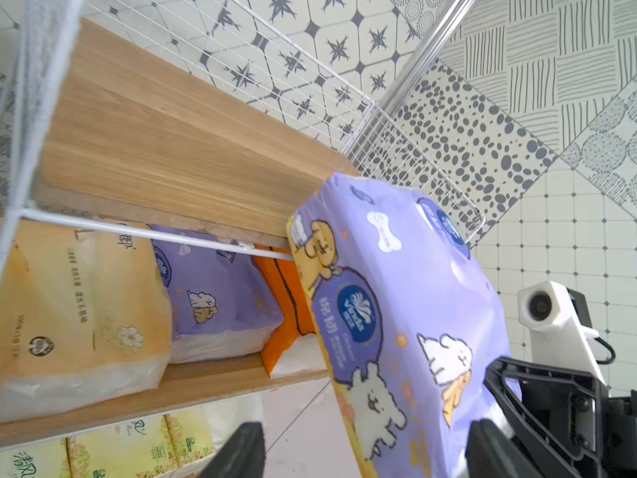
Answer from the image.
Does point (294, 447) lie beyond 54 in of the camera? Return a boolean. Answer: False
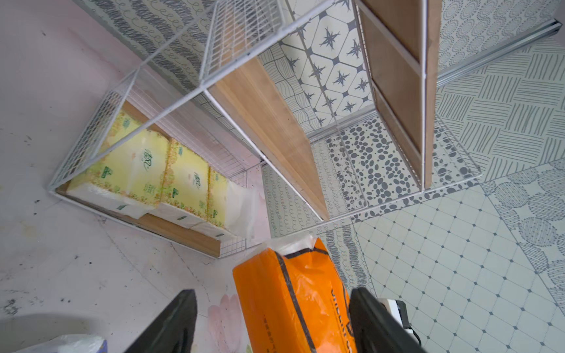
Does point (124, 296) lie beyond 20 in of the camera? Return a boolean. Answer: False
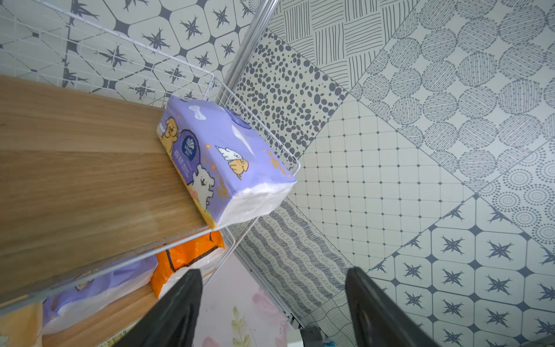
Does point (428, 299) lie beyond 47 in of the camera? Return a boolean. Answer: False
